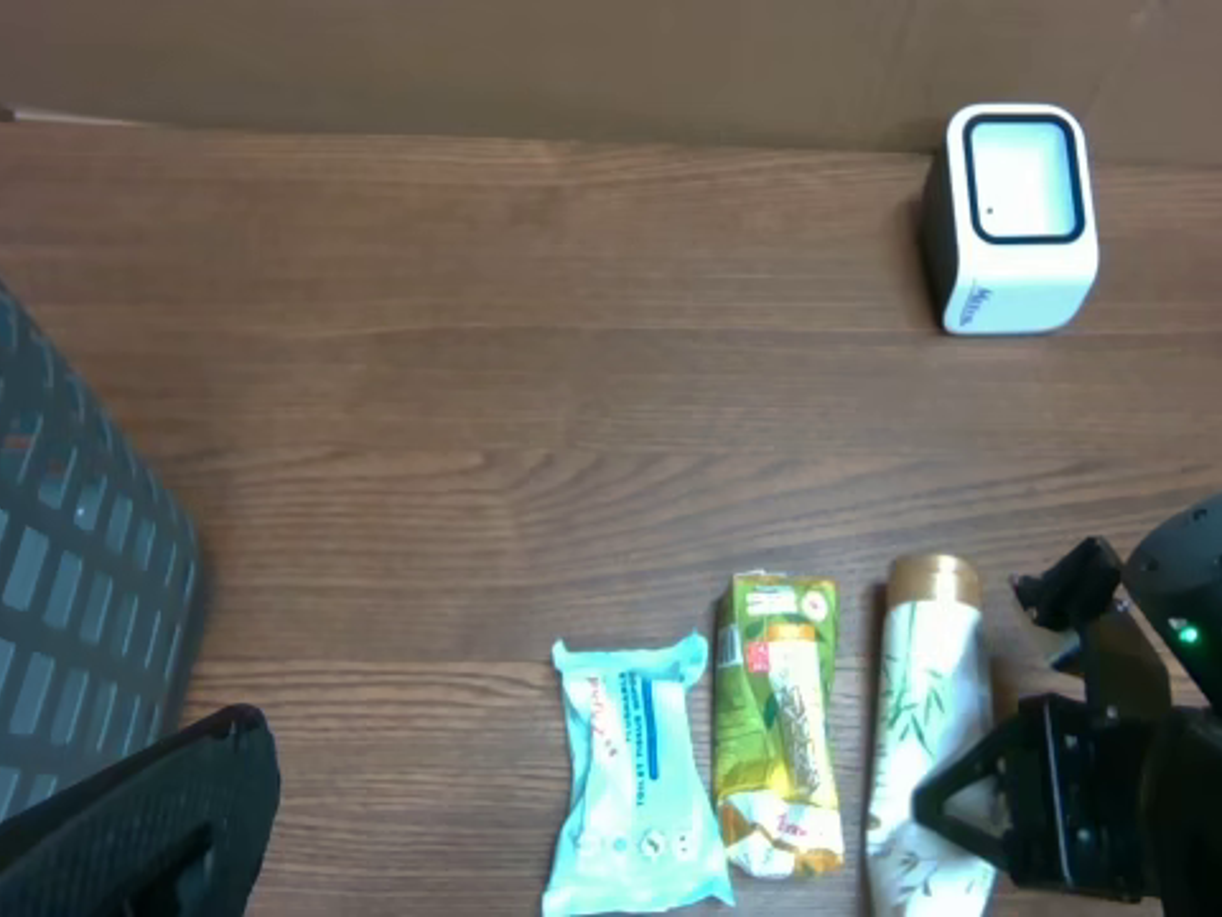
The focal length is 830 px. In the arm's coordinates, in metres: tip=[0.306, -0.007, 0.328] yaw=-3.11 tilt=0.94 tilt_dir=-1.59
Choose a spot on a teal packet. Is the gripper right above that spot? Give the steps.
Teal packet: pixel (637, 864)
Where the gripper would land: (637, 854)
Error right in the picture ≈ 0.000 m
Error up in the picture ≈ -0.004 m
Picture right, in the arm's axes = (cos(yaw), sin(yaw)) = (cos(-3.11), sin(-3.11)) = (-1.000, -0.032)
Picture up, in the arm's axes = (-sin(yaw), cos(yaw)) = (0.032, -1.000)
Move = error right × picture right + error up × picture up = 0.000 × (-1.000, -0.032) + (-0.004) × (0.032, -1.000) = (0.000, 0.004) m
Target = tip + move = (0.306, -0.007) + (0.000, 0.004) = (0.306, -0.003) m
Distance to move = √(0.000² + 0.004²) = 0.004 m
Lined up (within 0.02 m)? 0.004 < 0.02, so yes
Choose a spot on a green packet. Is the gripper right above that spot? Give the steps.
Green packet: pixel (780, 612)
Where the gripper would land: (637, 854)
Error right in the picture ≈ 0.063 m
Error up in the picture ≈ 0.106 m
Picture right, in the arm's axes = (cos(yaw), sin(yaw)) = (cos(-3.11), sin(-3.11)) = (-1.000, -0.032)
Picture up, in the arm's axes = (-sin(yaw), cos(yaw)) = (0.032, -1.000)
Move = error right × picture right + error up × picture up = 0.063 × (-1.000, -0.032) + 0.106 × (0.032, -1.000) = (-0.060, -0.108) m
Target = tip + move = (0.306, -0.007) + (-0.060, -0.108) = (0.246, -0.115) m
Distance to move = √((-0.060)² + (-0.108)²) = 0.124 m
Lined up (within 0.02 m)? 0.124 ≥ 0.02, so no
